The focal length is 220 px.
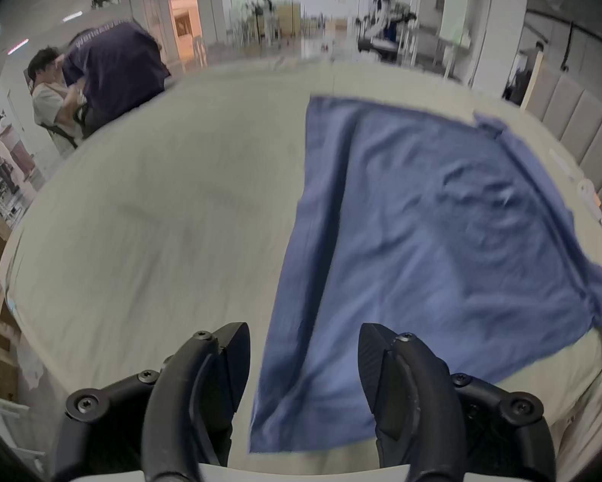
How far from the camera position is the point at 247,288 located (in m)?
0.179

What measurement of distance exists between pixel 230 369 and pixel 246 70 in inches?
34.06

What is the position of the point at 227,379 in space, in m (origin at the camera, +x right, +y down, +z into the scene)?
(-0.031, 0.060, 0.078)

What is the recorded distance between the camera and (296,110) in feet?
1.186

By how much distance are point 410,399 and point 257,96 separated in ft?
1.805

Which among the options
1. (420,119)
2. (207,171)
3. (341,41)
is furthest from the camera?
(341,41)

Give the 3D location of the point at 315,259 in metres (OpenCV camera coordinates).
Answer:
(0.012, 0.016, 0.185)

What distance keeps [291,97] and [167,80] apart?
0.842 m

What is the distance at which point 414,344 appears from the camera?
0.241ft

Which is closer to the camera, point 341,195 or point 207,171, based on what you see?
point 341,195

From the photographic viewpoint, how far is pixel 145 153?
0.320 meters

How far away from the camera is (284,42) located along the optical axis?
12.090ft

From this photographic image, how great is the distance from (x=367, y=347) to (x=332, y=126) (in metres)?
0.311

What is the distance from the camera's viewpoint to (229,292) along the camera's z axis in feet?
0.580

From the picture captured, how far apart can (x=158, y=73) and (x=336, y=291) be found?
3.224ft

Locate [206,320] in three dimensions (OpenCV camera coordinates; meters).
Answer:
(-0.079, 0.067, 0.163)

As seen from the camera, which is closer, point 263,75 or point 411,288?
point 411,288

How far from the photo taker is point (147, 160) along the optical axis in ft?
0.994

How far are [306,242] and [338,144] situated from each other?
6.32 inches

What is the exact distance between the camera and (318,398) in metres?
0.125

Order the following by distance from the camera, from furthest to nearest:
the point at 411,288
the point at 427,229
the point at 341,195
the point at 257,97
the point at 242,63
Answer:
the point at 242,63 > the point at 257,97 > the point at 341,195 > the point at 427,229 > the point at 411,288

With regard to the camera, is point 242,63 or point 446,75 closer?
point 242,63

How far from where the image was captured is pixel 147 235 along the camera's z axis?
0.212 metres
